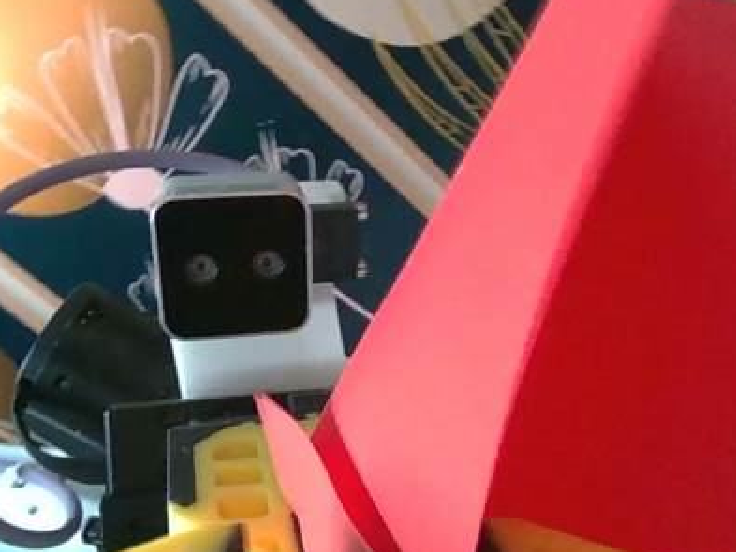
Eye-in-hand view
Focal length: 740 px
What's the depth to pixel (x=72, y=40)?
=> 65.1 cm
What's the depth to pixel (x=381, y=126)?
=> 70.9 cm
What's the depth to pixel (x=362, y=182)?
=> 72.1 cm
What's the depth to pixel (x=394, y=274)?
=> 74.6 cm
